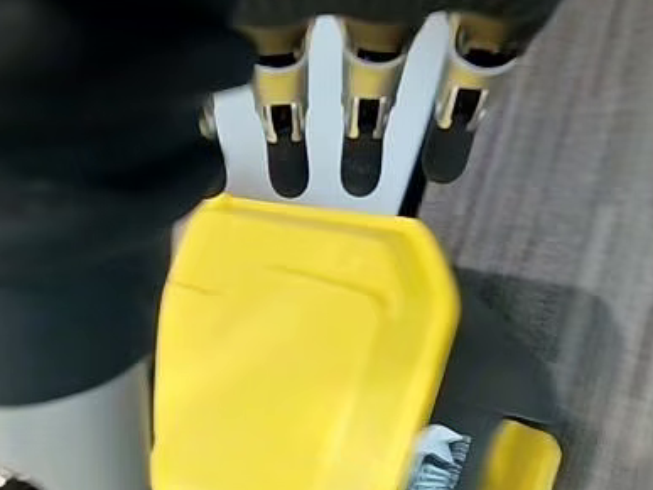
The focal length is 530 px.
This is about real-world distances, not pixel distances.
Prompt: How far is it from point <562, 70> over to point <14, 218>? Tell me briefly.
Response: As the crow flies, point <562, 70> to point <14, 218> is 82.7 cm.

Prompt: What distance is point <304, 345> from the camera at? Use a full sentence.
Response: From the viewpoint of this photo, point <304, 345> is 33.7 cm away.

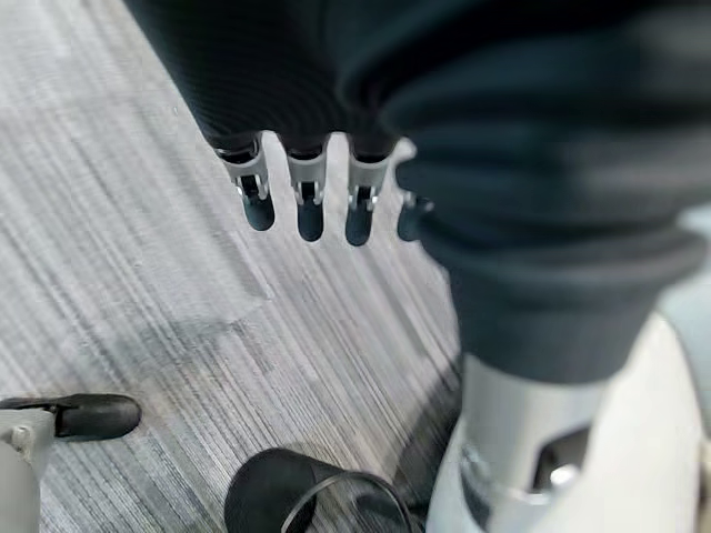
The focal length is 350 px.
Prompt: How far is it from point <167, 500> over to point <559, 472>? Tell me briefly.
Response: As the crow flies, point <167, 500> to point <559, 472> is 60.4 cm.

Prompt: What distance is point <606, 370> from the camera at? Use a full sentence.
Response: From the viewpoint of this photo, point <606, 370> is 6.8 cm away.

